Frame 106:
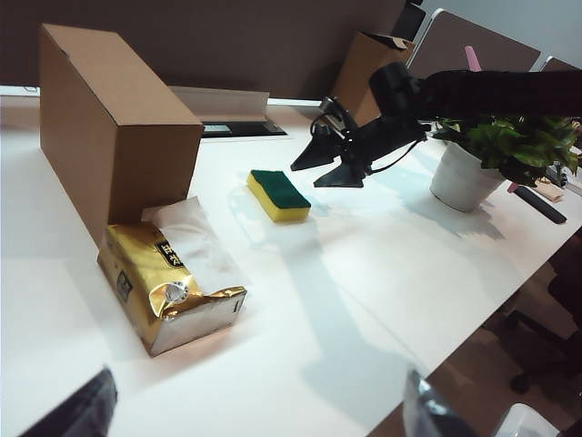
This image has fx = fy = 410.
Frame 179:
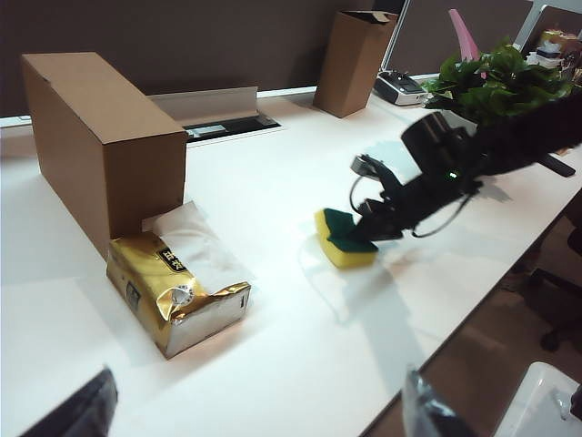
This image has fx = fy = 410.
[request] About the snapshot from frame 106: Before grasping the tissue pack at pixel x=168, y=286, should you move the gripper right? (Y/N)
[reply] N
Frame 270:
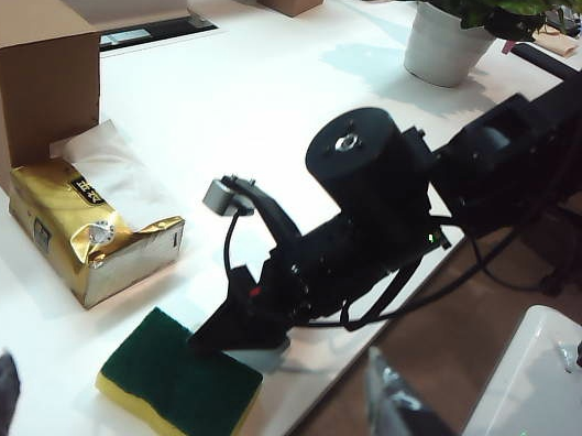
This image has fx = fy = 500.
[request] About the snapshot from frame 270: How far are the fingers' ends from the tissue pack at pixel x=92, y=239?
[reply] 33.3 cm
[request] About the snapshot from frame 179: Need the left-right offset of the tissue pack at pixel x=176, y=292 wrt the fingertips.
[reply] 11.6 cm to the left
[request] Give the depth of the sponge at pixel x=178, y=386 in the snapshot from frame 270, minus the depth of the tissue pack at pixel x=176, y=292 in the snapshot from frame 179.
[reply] -5.6 cm
